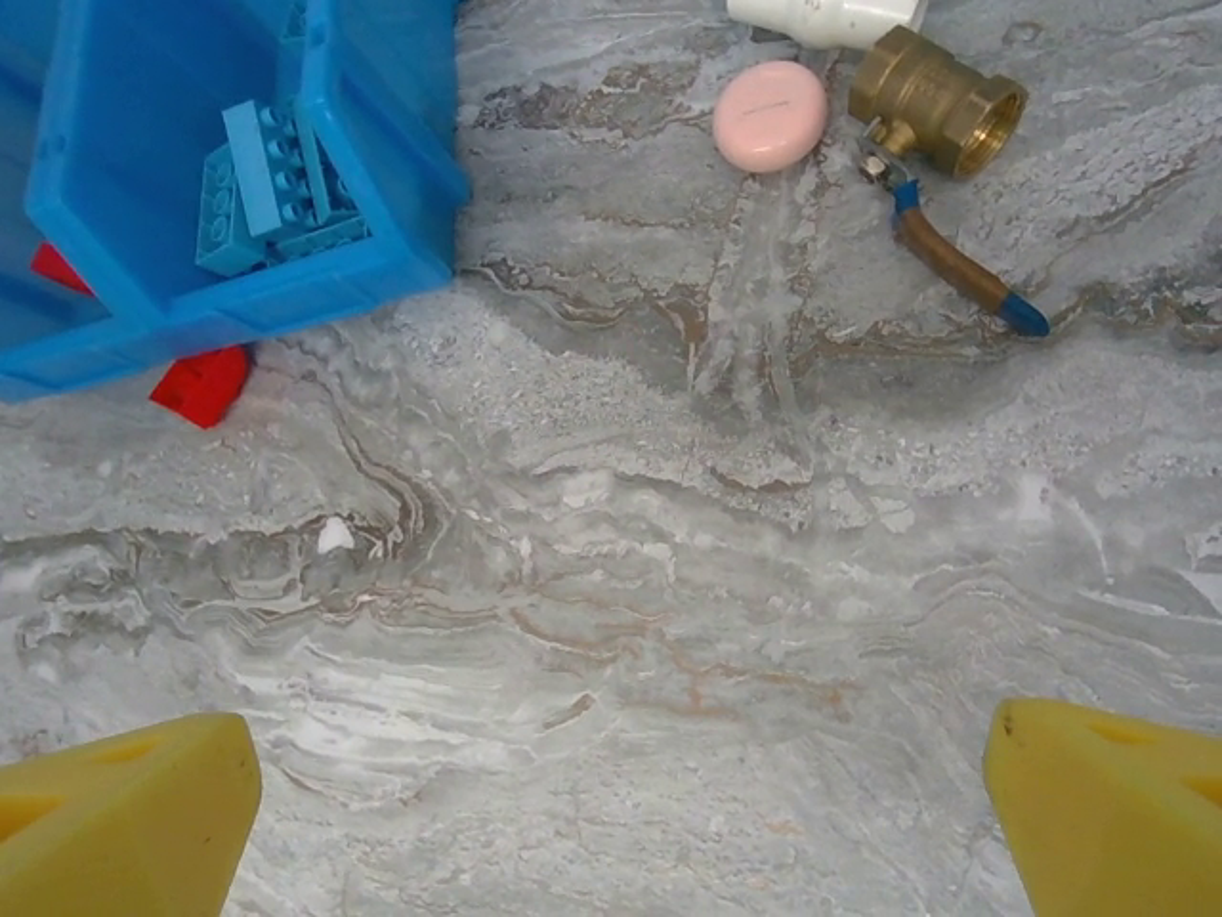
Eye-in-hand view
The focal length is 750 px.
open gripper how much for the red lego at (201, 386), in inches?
about 1.4 in
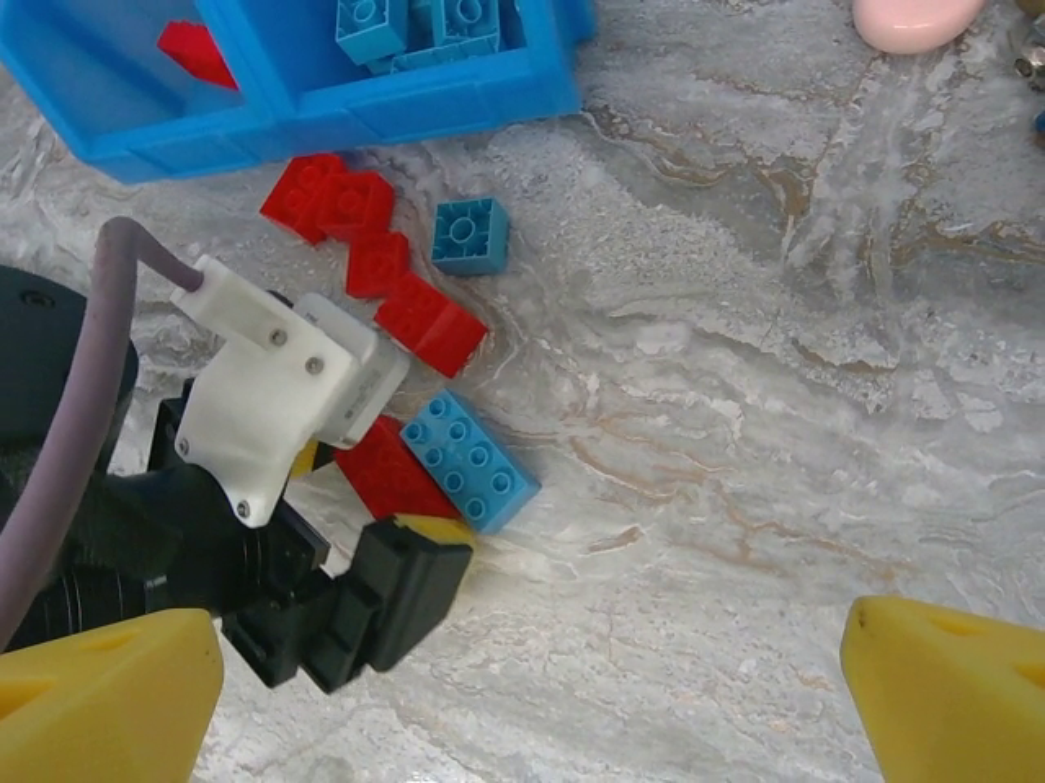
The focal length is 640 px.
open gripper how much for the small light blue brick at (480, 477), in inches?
about 1.3 in
